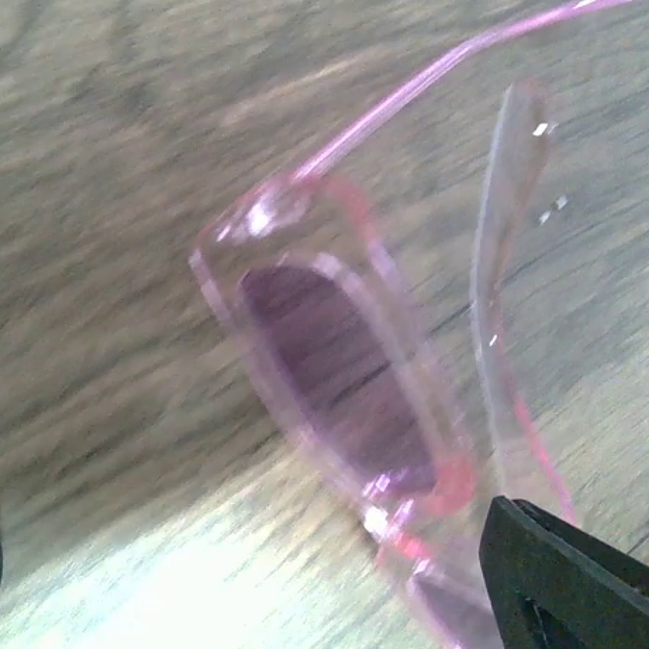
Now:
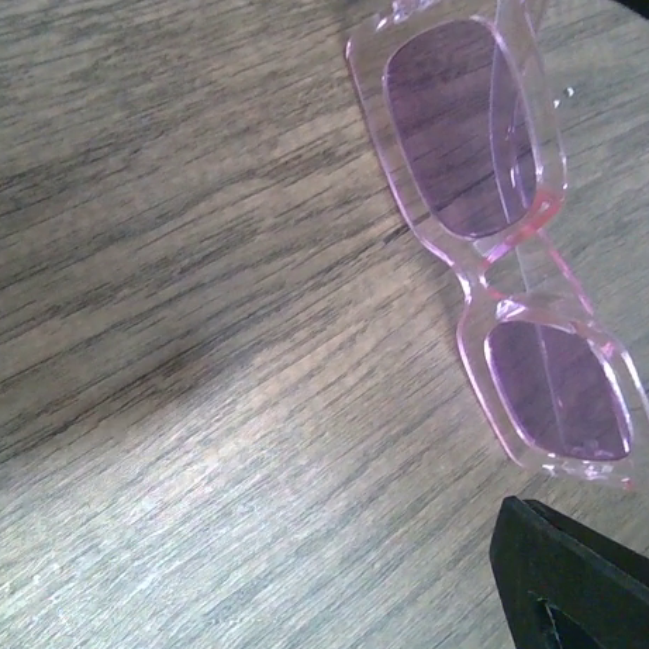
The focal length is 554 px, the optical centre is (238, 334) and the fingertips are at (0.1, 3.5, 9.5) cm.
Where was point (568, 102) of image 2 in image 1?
[557, 215]
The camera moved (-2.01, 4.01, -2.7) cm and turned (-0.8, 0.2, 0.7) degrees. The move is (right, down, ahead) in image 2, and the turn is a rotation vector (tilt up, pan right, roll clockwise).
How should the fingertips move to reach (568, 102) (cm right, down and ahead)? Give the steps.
In image 1: (557, 215)
Lens distortion: small
With the camera's turn undone = (557, 215) rotated by (0.8, -0.2, -0.7) degrees = (554, 203)
Disparity in y = 203 - 102 = 101 px
Pixels from centre = 203 - 334 = -131 px
Depth = (focal length * move down - pixels from centre * move ahead) / disparity = (554 * 4.01 - (-131) * (-2.7)) / 101 = (2221.54 - 353.7) / 101 = 1867.84 / 101 = 18.5 cm
Right of the camera ≈ 11.2 cm
Down from the camera ≈ -7.9 cm
From the fingertips = (right, down, depth) - fingertips = (11.2, -7.9, 18.5) - (0.1, 3.5, 9.5) = (11.1, -11.4, 9.0) cm
If I closed now, would that point be between the fingertips? no
